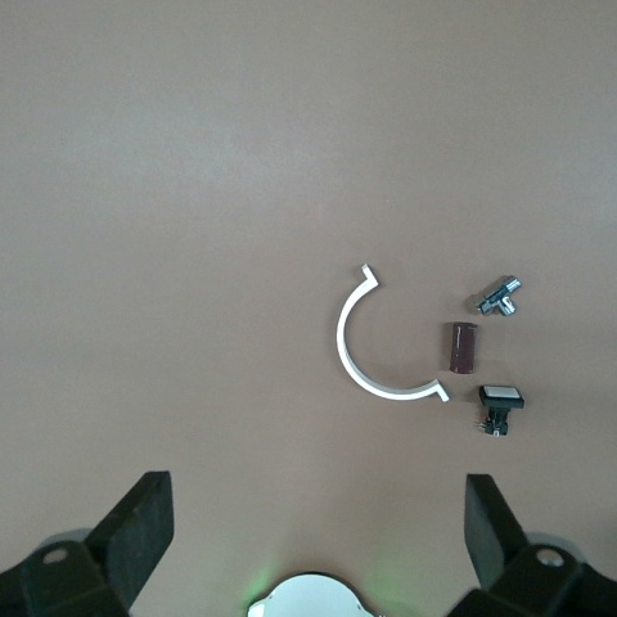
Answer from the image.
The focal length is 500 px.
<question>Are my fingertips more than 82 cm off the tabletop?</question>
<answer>no</answer>
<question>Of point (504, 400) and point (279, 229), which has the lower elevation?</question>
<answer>point (279, 229)</answer>
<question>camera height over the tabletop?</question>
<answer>about 62.8 cm</answer>
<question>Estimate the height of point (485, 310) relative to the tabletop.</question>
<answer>about 1.9 cm</answer>
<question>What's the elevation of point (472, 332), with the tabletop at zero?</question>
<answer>about 2.3 cm</answer>
